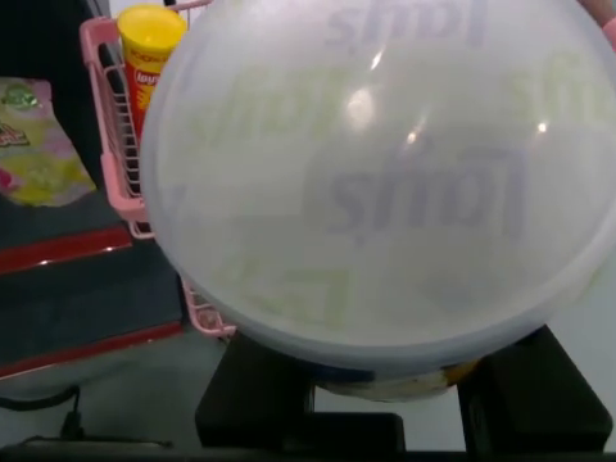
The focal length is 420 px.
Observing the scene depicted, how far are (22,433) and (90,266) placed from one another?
39.7cm

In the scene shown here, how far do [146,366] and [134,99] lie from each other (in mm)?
777

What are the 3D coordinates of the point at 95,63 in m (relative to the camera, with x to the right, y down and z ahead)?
(-0.263, -0.209, 0.546)

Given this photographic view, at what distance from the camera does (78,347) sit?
1007 millimetres

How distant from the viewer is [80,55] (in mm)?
567

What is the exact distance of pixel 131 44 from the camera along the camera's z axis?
18.13 inches

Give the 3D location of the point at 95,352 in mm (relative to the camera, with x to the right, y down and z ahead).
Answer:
(-502, 289, 1040)

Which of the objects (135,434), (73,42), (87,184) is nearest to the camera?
(73,42)

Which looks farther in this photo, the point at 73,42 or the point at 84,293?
the point at 84,293

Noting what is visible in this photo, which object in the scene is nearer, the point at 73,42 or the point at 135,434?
the point at 73,42

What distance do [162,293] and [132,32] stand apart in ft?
2.366

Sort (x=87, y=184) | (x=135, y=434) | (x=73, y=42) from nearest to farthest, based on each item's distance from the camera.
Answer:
(x=73, y=42) → (x=87, y=184) → (x=135, y=434)

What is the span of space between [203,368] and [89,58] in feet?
2.602

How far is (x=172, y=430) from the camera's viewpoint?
1.043 meters

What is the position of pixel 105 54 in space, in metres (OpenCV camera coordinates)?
(-0.268, -0.235, 0.582)

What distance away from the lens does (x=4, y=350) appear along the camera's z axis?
0.984 metres

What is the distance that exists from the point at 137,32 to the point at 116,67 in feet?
0.408

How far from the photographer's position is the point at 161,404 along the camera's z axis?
1.061m

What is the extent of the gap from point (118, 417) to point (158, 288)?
321mm

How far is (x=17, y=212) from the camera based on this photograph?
27.05 inches

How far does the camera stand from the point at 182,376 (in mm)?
1088

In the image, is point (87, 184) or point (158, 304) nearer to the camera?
point (87, 184)

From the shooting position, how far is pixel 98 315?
3.376 ft
